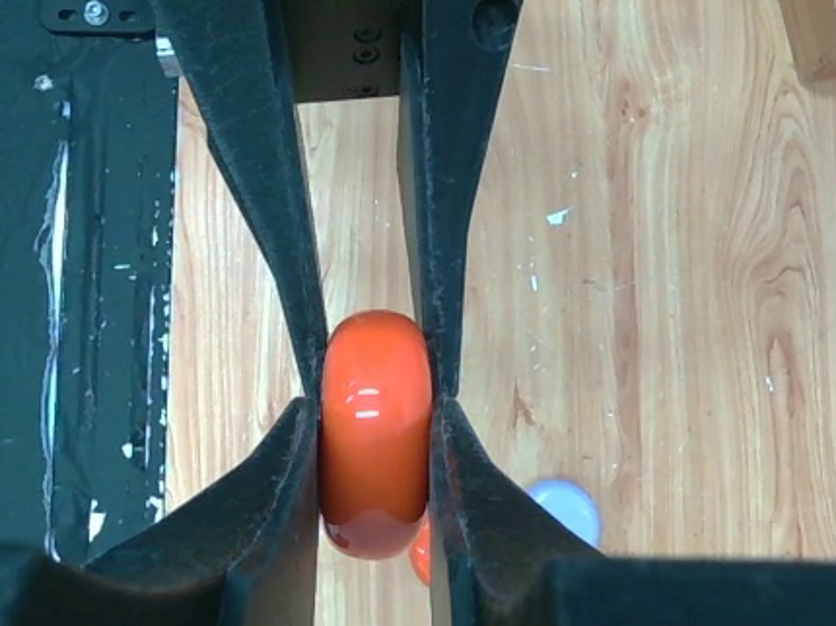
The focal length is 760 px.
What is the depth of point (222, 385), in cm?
43.2
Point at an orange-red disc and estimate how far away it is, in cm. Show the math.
Position in the image: (376, 368)
Edges: (369, 557), (381, 312)
Span in the image = √((381 − 369)² + (557 − 312)²) = 245 px
Real span ≈ 4.5 cm
Depth = focal length × real span ÷ span in the image = 760 × 4.5 ÷ 245 = 14.0 cm
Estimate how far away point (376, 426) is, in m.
0.129
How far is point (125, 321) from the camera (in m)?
0.433
